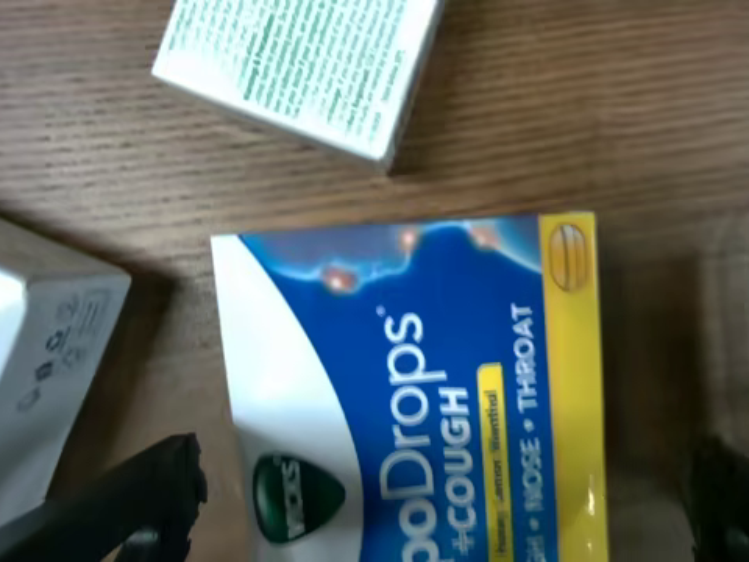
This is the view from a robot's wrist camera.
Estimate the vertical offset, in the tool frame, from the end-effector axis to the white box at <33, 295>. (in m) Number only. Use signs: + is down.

-0.029

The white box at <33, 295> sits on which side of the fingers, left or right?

left

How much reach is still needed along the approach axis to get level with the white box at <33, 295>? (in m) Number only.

0.012

